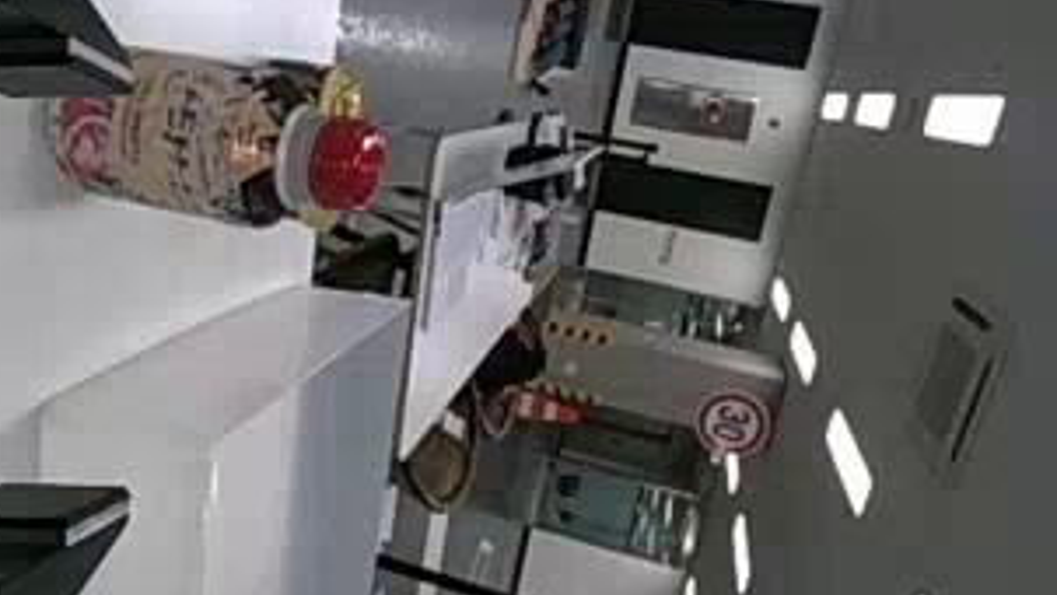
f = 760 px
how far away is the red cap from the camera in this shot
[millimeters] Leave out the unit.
286

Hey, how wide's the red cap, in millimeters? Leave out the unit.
27

